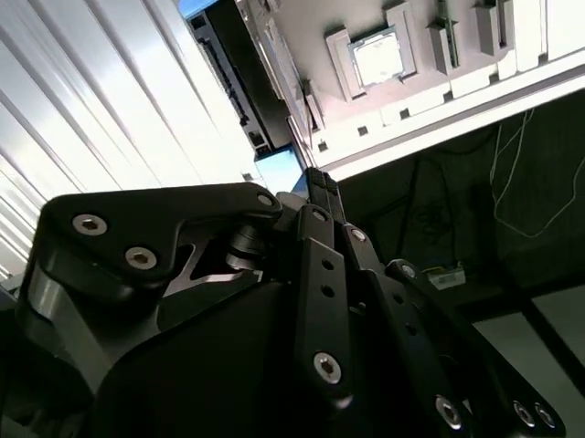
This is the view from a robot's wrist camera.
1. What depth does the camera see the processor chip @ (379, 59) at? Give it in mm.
282 mm
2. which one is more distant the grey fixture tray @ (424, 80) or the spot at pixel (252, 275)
the grey fixture tray @ (424, 80)
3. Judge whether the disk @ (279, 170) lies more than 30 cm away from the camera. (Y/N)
N
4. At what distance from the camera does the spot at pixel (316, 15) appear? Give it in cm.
27.4 cm
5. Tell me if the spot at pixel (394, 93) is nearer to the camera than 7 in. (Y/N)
N
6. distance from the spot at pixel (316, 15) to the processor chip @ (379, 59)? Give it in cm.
5.9 cm
